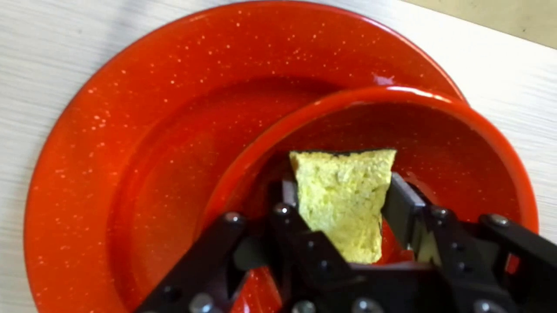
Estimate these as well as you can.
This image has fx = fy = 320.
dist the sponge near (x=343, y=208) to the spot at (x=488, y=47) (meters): 0.135
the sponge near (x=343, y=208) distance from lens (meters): 0.154
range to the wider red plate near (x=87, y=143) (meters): 0.159
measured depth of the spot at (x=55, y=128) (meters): 0.153
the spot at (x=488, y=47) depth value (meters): 0.191
